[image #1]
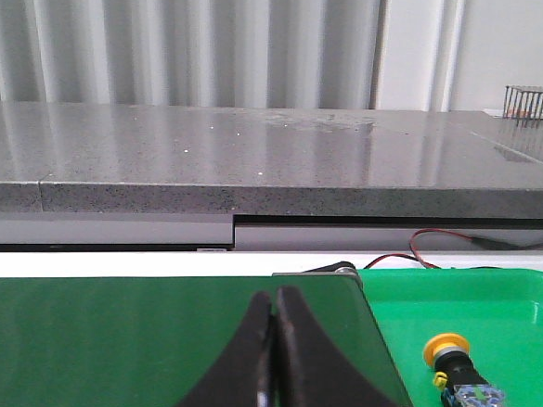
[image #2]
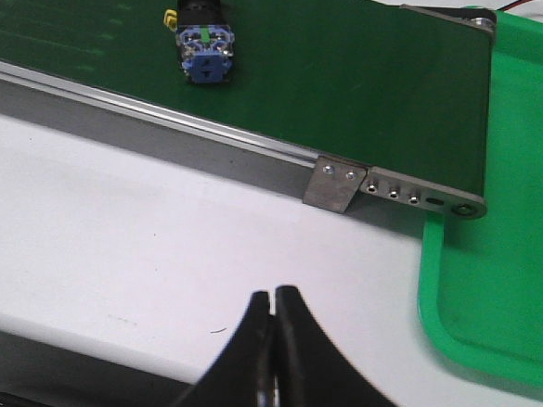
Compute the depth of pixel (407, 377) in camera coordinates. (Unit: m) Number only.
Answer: 0.312
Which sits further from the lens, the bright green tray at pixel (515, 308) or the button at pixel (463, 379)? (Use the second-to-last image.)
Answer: bright green tray
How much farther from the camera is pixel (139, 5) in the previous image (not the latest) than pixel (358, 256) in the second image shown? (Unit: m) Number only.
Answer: 0.752
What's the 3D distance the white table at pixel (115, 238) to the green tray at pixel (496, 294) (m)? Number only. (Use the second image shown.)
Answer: 0.282
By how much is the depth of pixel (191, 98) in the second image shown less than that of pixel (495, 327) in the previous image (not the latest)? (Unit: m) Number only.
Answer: 0.150
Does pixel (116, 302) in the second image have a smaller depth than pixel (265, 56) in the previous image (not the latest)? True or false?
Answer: True
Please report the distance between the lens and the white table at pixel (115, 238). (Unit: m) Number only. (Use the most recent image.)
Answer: 0.327
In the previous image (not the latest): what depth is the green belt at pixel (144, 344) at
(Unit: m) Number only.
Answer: 0.316
